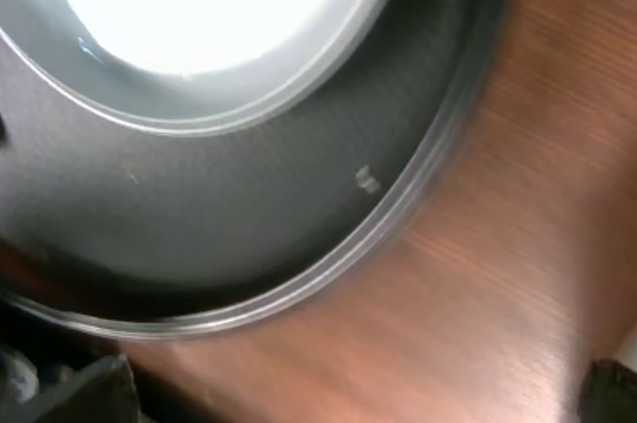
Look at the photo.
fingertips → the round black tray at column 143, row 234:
178 mm
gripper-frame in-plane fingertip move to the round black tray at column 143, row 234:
100 mm left / 47 mm down
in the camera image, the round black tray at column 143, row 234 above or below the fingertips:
above
